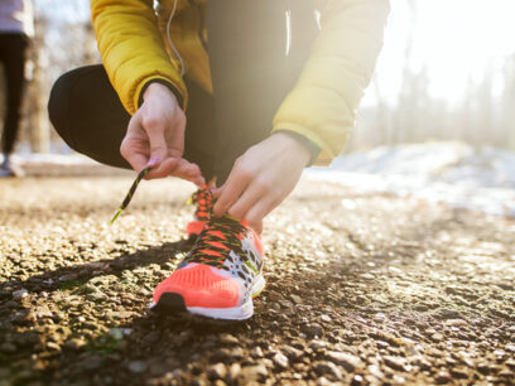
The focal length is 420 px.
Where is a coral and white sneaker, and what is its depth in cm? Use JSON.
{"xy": [216, 274], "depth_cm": 41.5}
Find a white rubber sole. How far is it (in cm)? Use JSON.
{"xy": [230, 312], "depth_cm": 39.5}
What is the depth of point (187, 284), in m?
0.395
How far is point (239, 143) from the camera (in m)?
0.546
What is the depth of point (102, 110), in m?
0.593
